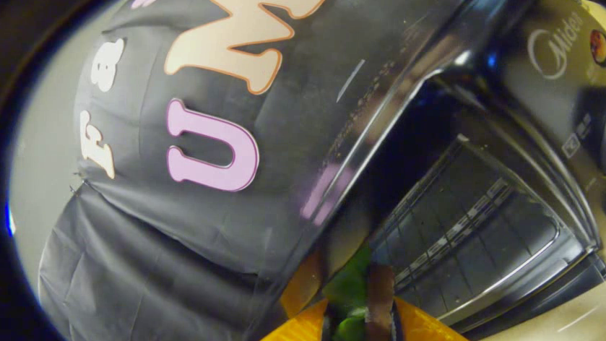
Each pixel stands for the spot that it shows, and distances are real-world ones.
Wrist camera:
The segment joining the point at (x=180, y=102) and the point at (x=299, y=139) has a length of three hundred forty-nine millimetres.
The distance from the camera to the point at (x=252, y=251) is eight hundred five millimetres.
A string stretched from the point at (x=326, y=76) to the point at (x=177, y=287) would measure eight hundred thirty-two millimetres.
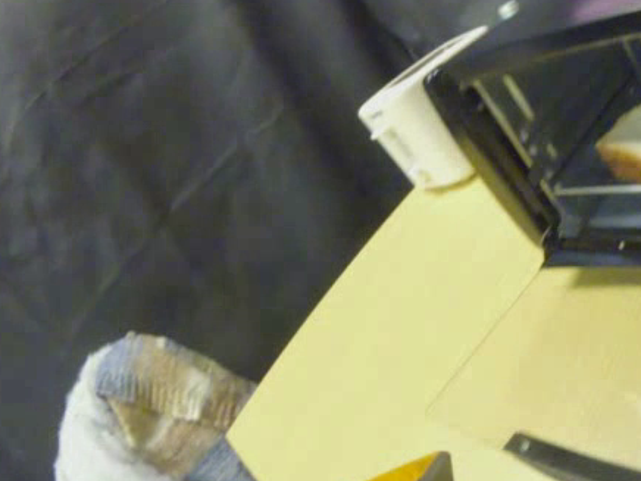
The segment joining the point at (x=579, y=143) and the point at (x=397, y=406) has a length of two hundred eighty-three millimetres.
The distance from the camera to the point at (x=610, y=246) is two hundred seventy-three millimetres.
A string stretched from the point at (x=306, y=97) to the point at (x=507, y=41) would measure six hundred sixty-four millimetres.
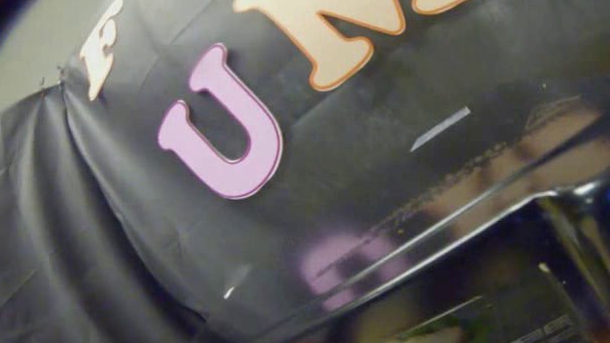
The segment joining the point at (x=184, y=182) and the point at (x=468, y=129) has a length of six hundred nineteen millimetres.
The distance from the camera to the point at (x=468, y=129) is four hundred eighty-one millimetres.
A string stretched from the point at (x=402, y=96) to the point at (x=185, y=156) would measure four hundred ninety-three millimetres.
